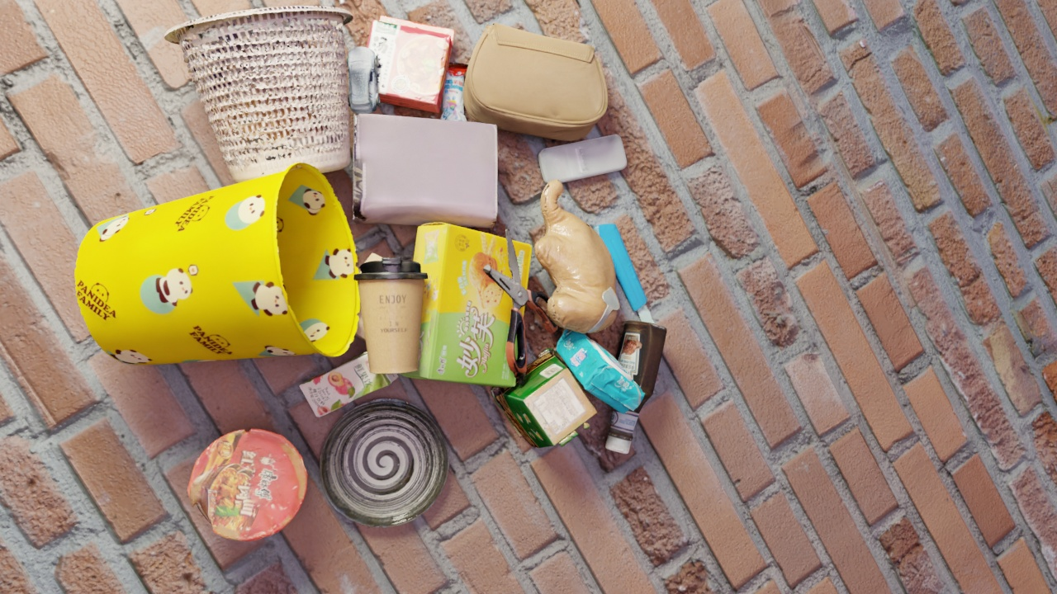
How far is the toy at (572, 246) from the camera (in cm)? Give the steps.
Edges: (558, 180), (586, 333)
Physical size across the view: about 22.5 cm
Apparent size = sqrt((586 - 558)^2 + (333 - 180)^2) = 156 px
Focal length: about 760 px
Distance = focal length * physical size / apparent size = 760 * 22.5 / 156 = 109.6 cm
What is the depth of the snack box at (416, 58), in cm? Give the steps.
Edges: (415, 22), (398, 106)
Physical size across the view: about 12.0 cm
Apparent size = sqrt((415 - 398)^2 + (106 - 22)^2) = 86 px
Distance = focal length * physical size / apparent size = 760 * 12.0 / 86 = 106.0 cm
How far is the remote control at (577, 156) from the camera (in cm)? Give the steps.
Edges: (540, 168), (624, 151)
Physical size across the view: about 13.1 cm
Apparent size = sqrt((624 - 540)^2 + (168 - 151)^2) = 86 px
Distance = focal length * physical size / apparent size = 760 * 13.1 / 86 = 115.8 cm
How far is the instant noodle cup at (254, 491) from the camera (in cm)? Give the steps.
Edges: (187, 484), (307, 484)
Physical size across the view: about 15.5 cm
Apparent size = 307 - 187 = 120 px
Distance = focal length * physical size / apparent size = 760 * 15.5 / 120 = 98.2 cm
